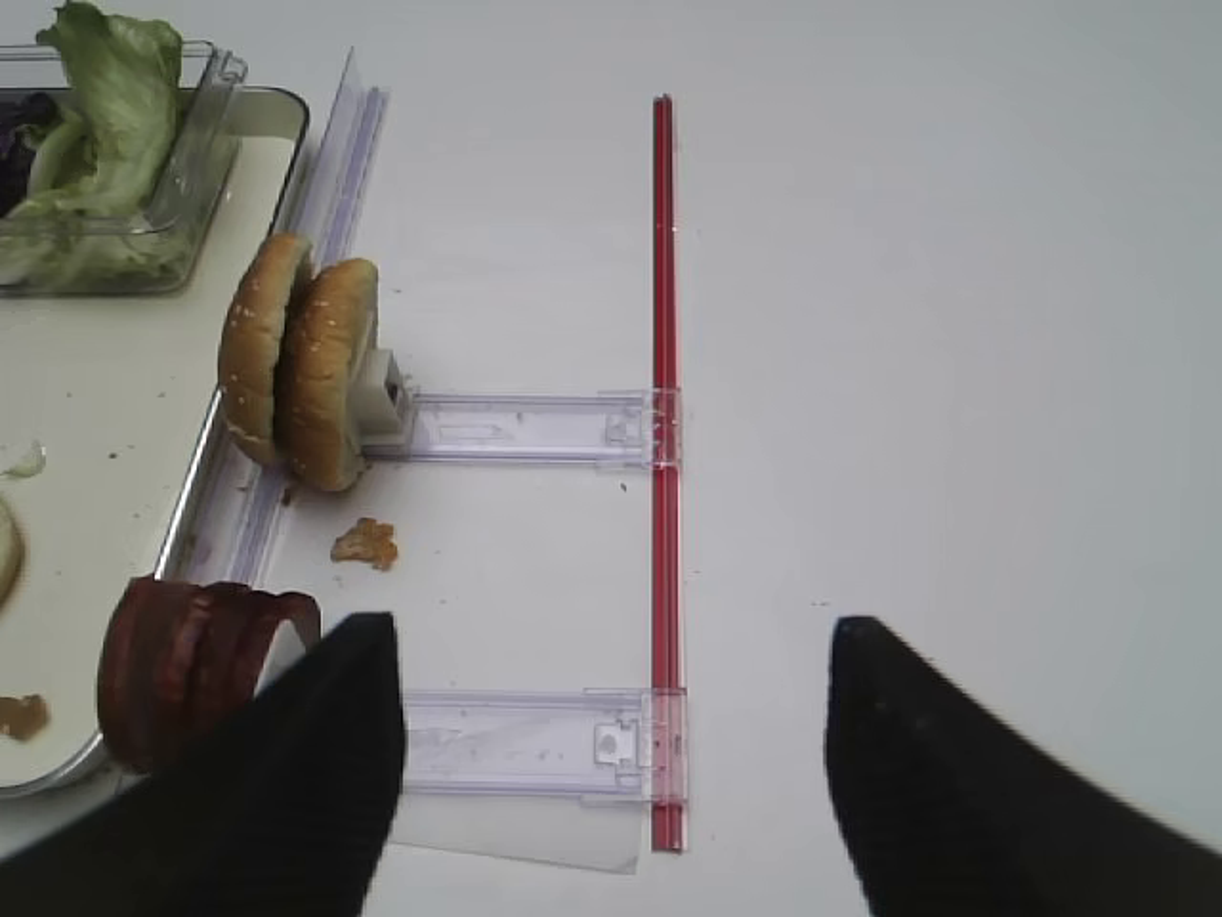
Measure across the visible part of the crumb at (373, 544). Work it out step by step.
True size ≈ 2.4 cm
Endpoints: (339, 537), (397, 549)
Size in pixels = √((397 - 339)² + (549 - 537)²) = 59 px
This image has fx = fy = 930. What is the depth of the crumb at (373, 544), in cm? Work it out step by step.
Distance from the camera = focal length × true size / size in pixels = 930 × 2.4 / 59 = 37.8 cm
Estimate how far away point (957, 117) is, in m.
0.518
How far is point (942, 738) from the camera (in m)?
0.086
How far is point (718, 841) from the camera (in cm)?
30.8
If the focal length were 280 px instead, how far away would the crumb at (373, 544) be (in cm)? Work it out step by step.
Distance from the camera = focal length × true size / size in pixels = 280 × 2.4 / 59 = 11.4 cm
